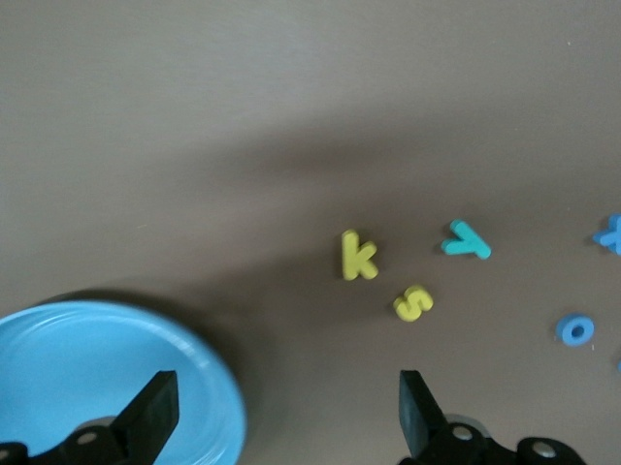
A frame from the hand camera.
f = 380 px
What lateral offset separates the round shallow blue plate at column 76, row 357 from the gripper's fingertips? left 156 millimetres
how far ahead of the gripper tips is the round shallow blue plate at column 76, row 357 along its axis about 95 millimetres
